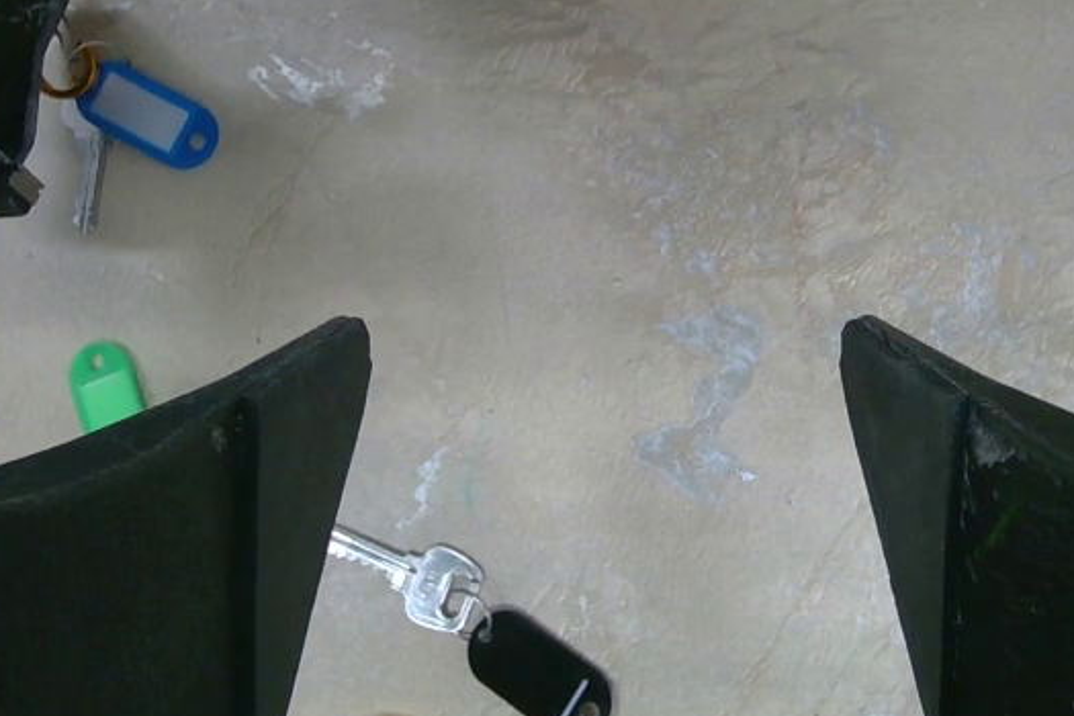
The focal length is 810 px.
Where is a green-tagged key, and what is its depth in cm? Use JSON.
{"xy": [101, 373], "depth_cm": 25.9}
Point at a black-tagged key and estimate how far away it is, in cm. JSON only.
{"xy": [520, 659], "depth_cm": 24.5}
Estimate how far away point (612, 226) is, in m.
0.25
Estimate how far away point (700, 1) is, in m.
0.25
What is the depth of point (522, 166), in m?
0.25
